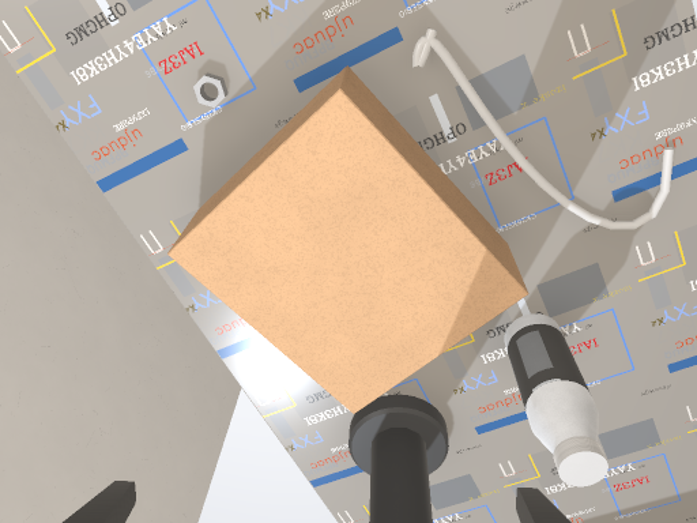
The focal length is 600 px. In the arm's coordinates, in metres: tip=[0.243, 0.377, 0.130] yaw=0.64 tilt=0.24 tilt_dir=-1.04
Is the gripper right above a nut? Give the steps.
Nut: pixel (202, 93)
Going straight down, the gripper lands at: (357, 190)
Error right in the picture: about -0.110 m
Error up in the picture: about 0.043 m
Picture right, in the arm's axes = (cos(yaw), sin(yaw)) = (cos(0.64), sin(0.64)) = (0.802, 0.597)
Picture up, in the arm's axes = (-sin(yaw), cos(yaw)) = (-0.597, 0.802)
Move = error right * picture right + error up * picture up = -0.110 * (0.802, 0.597) + 0.043 * (-0.597, 0.802) = (-0.114, -0.031) m
New position = tip + move = (0.243, 0.377) + (-0.114, -0.031) = (0.129, 0.346) m
Distance to move = sqrt((-0.114)^2 + (-0.031)^2) = 0.118 m
Lined up (within 0.02 m)? 0.118 >= 0.02, so no
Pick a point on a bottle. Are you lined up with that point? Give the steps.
Bottle: pixel (556, 398)
Going straight down, the gripper lands at: (357, 190)
Error right in the picture: about 0.133 m
Error up in the picture: about -0.136 m
Picture right, in the arm's axes = (cos(yaw), sin(yaw)) = (cos(0.64), sin(0.64)) = (0.802, 0.597)
Picture up, in the arm's axes = (-sin(yaw), cos(yaw)) = (-0.597, 0.802)
Move = error right * picture right + error up * picture up = 0.133 * (0.802, 0.597) + (-0.136) * (-0.597, 0.802) = (0.188, -0.030) m
New position = tip + move = (0.243, 0.377) + (0.188, -0.030) = (0.431, 0.347) m
Distance to move = sqrt(0.188^2 + (-0.030)^2) = 0.190 m
Lined up (within 0.02 m)? 0.190 >= 0.02, so no
